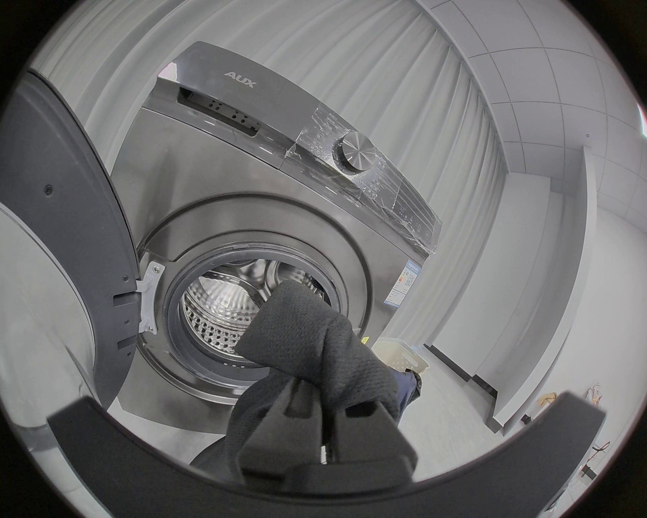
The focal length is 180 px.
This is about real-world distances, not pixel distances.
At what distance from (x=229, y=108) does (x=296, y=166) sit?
114 mm

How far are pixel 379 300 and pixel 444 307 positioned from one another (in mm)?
2002

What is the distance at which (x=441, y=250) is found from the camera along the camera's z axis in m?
1.341

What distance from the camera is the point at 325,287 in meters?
0.302

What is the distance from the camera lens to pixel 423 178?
100.2 cm

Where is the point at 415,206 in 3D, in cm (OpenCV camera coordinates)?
(18.5, -10.3, 31.7)

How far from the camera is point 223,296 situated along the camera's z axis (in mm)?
530

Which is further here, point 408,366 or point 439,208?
point 439,208

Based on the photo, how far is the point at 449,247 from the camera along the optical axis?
1.380 m

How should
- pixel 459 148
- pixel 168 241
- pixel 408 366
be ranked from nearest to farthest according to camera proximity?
pixel 168 241 < pixel 408 366 < pixel 459 148

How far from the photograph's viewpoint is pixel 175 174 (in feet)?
0.531

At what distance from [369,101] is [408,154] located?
393 millimetres

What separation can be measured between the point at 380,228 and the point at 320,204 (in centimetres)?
12.0

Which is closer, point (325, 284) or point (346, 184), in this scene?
point (346, 184)

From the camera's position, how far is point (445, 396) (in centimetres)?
106.1

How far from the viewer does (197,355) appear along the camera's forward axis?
28.1cm

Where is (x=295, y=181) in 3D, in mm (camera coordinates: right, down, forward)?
(-37, -103, 221)
